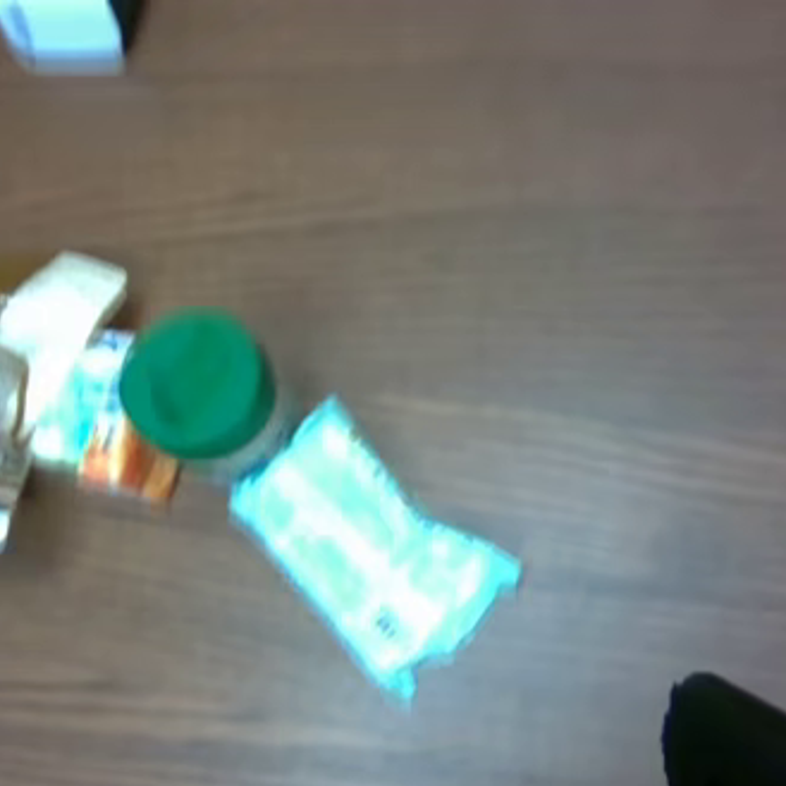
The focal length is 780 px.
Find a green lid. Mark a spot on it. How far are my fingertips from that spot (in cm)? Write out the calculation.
Where the fingertips would meet: pixel (294, 711), depth ~ 9.5 cm
Green lid: pixel (194, 385), depth ~ 33.2 cm
Forward = object depth - fingertip depth = 33.2 - 9.5 = 23.7 cm
Right of the fingertips ~ -4.3 cm
Down from the fingertips ~ -5.2 cm
Straight-line distance = sqrt(forward**2 + right**2 + down**2) = sqrt(23.7**2 + (-4.3)**2 + (-5.2)**2) = 24.6 cm
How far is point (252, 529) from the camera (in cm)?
39.4
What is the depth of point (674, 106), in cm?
41.3
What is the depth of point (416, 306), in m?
0.412
